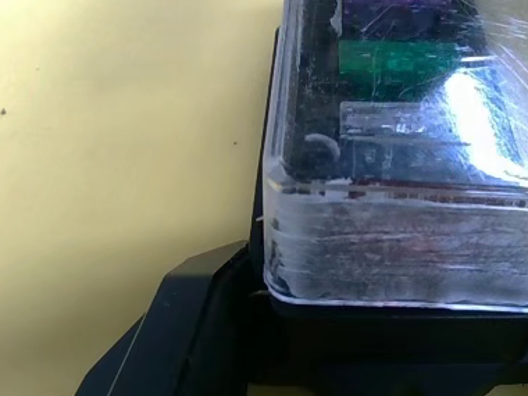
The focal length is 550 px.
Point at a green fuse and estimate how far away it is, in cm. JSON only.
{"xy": [370, 61], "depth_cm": 7.8}
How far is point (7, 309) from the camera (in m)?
0.103
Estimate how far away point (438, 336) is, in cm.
7.7
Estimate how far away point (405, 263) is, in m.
0.069
